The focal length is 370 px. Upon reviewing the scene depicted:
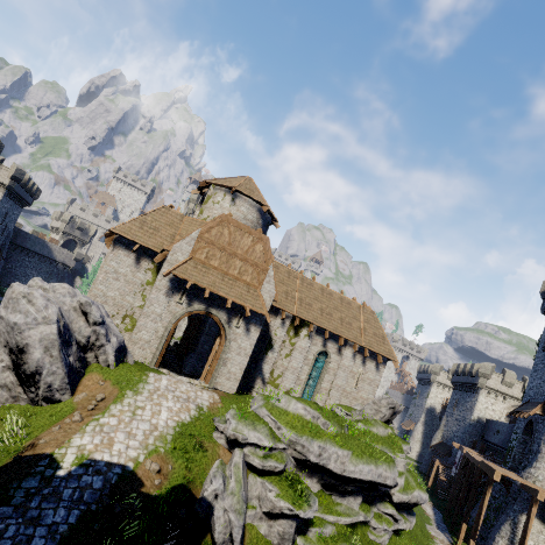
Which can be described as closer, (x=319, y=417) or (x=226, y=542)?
(x=226, y=542)

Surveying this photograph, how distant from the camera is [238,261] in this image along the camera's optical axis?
69.7 feet

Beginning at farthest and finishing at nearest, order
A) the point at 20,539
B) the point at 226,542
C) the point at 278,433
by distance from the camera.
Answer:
the point at 278,433 → the point at 226,542 → the point at 20,539

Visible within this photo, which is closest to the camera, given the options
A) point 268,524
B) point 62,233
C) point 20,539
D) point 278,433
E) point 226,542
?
point 20,539

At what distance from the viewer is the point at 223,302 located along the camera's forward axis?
2074 centimetres

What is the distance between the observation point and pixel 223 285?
20.3m

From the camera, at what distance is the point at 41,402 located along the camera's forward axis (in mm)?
14878

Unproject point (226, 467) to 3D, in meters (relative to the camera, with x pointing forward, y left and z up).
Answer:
(13.81, 1.78, -7.52)

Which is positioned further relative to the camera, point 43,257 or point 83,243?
point 83,243

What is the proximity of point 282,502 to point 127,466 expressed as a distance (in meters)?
5.87

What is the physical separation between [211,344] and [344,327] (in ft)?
33.5

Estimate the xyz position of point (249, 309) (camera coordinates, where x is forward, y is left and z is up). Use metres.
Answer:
(21.30, 1.33, -2.18)

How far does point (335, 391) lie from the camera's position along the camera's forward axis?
26.3m

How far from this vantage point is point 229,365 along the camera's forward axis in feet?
67.8

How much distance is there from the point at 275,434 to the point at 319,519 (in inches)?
163

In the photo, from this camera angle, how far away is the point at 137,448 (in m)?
12.4

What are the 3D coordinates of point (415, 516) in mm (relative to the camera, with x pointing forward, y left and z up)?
(22271, -8862, -15237)

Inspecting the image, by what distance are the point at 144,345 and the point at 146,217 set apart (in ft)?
26.8

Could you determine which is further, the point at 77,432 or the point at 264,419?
the point at 264,419

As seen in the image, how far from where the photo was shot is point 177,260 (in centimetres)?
1988

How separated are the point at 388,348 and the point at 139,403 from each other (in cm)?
1967

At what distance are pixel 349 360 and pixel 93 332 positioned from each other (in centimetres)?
1760

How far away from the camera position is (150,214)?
23.2m
